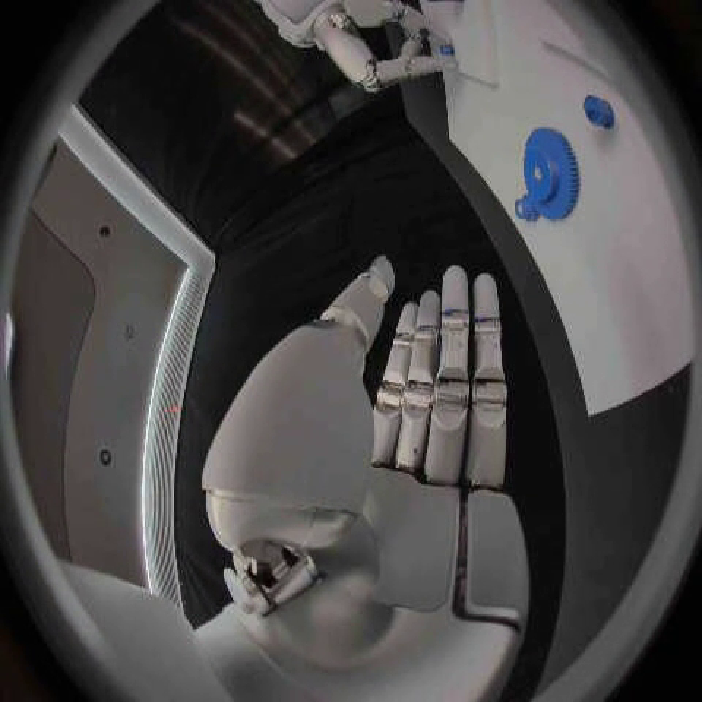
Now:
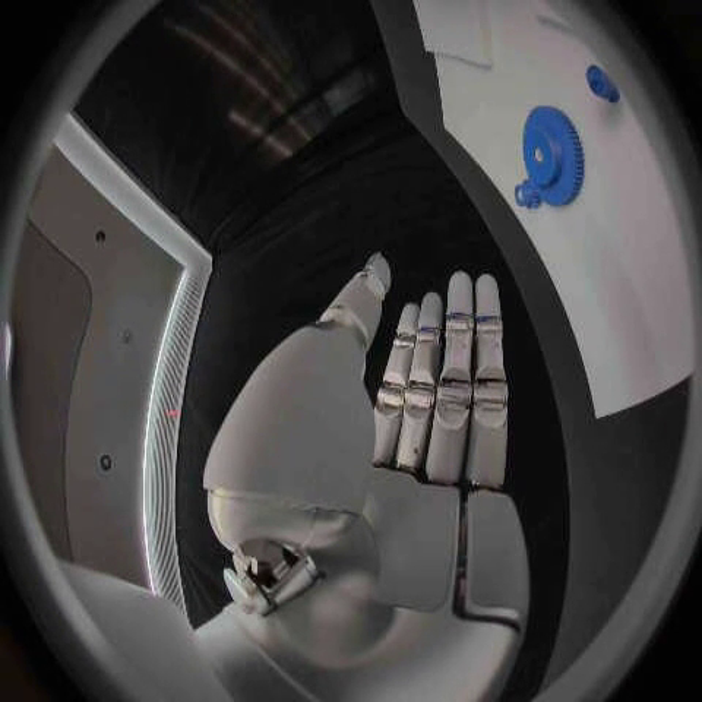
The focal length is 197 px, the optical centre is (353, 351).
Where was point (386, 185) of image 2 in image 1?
[389, 189]
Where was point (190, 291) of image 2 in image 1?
[193, 289]
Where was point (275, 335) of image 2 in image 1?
[277, 335]
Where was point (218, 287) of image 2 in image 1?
[220, 286]
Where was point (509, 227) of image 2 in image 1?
[508, 235]
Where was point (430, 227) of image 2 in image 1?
[432, 232]
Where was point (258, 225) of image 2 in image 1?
[261, 226]
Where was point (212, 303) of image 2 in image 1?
[214, 302]
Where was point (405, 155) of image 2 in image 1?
[408, 161]
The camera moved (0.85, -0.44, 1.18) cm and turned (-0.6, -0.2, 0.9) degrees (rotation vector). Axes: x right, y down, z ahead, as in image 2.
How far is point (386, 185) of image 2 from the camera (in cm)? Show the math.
Match in image 1: (389, 189)
Lens distortion: too large to triangulate
Depth by eye: about 81.7 cm
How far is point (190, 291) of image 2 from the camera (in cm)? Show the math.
Match in image 1: (193, 289)
Lens distortion: too large to triangulate
Depth by eye: about 132.4 cm
